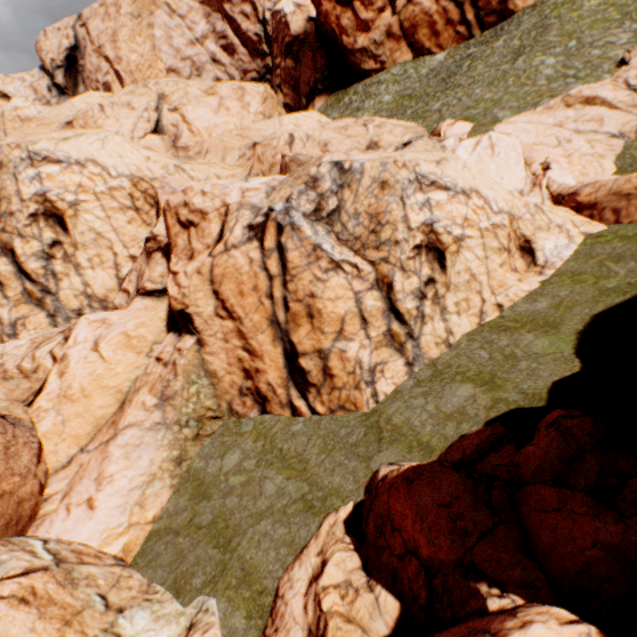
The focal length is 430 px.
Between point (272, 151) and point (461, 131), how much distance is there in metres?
13.2

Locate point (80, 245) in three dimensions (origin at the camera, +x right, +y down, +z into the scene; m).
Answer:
(-15.63, -4.63, 30.39)

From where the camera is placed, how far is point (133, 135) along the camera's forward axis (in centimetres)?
4650

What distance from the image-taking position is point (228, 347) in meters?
18.0

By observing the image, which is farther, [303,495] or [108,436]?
[108,436]

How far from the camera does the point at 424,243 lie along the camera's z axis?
1548 cm

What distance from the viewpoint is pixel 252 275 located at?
1713 centimetres

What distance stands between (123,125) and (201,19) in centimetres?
4039

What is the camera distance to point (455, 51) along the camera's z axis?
45825 millimetres

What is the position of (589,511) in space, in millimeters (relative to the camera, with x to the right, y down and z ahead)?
(5097, 3621, 7305)

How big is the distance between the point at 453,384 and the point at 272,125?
3250cm

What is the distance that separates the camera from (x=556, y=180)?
20347 millimetres

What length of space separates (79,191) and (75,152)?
2772 mm

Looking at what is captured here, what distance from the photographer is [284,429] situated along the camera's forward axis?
644 inches

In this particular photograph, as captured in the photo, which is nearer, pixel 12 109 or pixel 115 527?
pixel 115 527

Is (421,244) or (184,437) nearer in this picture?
(421,244)

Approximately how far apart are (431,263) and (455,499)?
9005 mm

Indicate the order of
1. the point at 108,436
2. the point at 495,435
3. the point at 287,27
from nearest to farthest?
the point at 495,435 → the point at 108,436 → the point at 287,27

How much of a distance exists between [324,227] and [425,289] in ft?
15.0

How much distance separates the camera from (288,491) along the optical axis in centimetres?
1351

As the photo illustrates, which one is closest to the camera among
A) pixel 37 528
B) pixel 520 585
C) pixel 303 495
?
pixel 520 585

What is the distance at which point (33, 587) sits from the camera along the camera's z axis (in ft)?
37.7

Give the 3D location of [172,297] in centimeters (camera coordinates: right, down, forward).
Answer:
(-615, -78, 1904)
